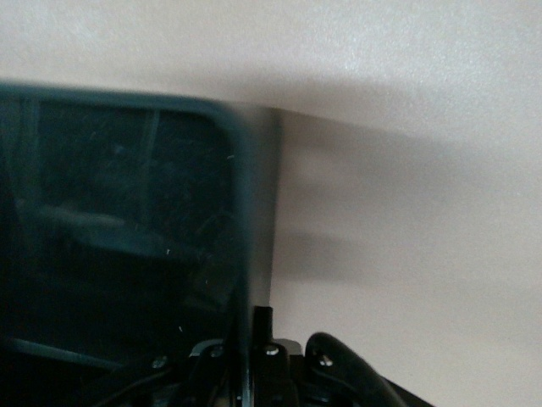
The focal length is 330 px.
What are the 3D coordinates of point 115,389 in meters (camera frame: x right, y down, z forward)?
(-0.047, 0.055, 0.096)

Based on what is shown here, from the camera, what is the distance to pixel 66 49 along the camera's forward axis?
19.6cm

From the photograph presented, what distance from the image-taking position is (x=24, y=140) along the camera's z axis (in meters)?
0.213

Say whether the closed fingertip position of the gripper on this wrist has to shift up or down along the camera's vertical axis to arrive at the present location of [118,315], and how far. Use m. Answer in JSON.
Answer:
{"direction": "down", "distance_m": 0.021}

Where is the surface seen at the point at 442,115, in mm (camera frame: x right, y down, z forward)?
(87, -46, 168)

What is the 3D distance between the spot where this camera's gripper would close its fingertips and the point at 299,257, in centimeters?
6.1

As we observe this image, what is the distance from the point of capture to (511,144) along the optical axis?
0.544 feet

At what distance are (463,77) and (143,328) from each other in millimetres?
255

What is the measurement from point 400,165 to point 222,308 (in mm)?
147

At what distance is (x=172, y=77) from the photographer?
189 millimetres

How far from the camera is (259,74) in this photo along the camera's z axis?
0.179 meters

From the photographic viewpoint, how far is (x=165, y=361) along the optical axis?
11.1 centimetres

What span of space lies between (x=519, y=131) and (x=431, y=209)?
0.186ft

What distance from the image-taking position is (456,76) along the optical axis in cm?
16.1

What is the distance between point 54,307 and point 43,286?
0.018 metres

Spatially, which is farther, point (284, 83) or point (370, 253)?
point (370, 253)

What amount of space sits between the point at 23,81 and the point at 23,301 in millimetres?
160

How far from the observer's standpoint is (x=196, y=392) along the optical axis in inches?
3.49

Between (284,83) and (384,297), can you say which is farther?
(384,297)

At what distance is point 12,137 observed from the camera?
21.4cm

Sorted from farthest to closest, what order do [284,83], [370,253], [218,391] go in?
[370,253] → [284,83] → [218,391]

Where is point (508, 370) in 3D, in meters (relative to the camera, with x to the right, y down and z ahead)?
(0.151, 0.107, 0.209)

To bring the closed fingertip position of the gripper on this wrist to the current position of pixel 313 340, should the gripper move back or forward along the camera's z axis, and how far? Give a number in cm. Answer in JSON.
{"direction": "back", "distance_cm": 3.6}

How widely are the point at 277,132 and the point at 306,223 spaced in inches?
2.27

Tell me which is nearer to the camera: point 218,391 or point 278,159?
point 218,391

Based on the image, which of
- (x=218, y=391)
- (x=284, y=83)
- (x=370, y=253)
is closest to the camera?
(x=218, y=391)

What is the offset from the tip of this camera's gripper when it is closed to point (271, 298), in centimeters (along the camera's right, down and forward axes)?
(1.0, 0.5, 6.3)
